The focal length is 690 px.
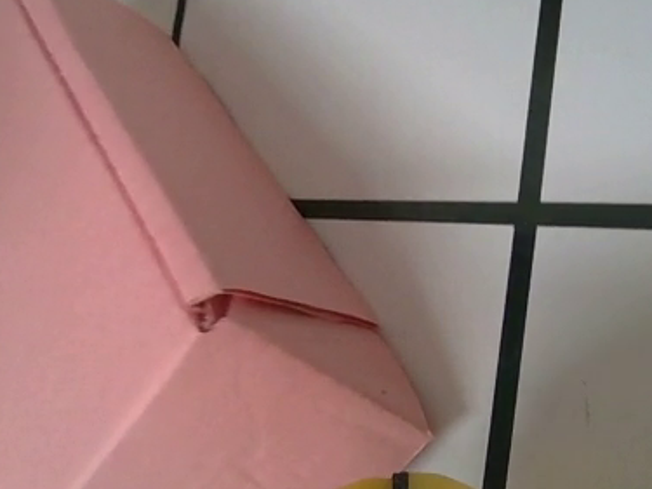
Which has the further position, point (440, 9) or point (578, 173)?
point (440, 9)

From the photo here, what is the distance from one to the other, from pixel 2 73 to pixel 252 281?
0.248 feet

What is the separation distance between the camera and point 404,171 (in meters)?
0.128

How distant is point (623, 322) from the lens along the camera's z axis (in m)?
0.098

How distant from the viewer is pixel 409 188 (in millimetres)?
126

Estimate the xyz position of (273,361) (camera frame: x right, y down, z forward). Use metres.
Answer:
(-0.007, 0.015, 0.089)

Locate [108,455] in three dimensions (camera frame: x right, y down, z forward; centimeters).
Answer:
(-2.8, 2.7, 9.0)

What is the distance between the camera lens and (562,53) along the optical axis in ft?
0.367

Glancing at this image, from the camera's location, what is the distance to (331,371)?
96mm

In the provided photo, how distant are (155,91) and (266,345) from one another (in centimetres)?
6.9

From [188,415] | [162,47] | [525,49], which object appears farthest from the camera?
[162,47]

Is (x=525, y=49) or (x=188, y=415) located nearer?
(x=188, y=415)

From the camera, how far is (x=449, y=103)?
0.407 feet

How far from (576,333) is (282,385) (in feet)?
0.150

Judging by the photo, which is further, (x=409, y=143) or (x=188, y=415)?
(x=409, y=143)

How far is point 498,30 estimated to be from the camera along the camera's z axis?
0.395ft

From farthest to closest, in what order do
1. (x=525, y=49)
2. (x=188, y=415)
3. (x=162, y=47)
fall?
1. (x=162, y=47)
2. (x=525, y=49)
3. (x=188, y=415)

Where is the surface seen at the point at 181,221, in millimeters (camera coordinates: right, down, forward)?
(-20, -3, 97)

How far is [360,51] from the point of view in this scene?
14.0 cm

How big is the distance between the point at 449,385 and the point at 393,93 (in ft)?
0.185

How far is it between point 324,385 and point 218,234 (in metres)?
0.027

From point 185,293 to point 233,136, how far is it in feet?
0.224

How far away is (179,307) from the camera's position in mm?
87
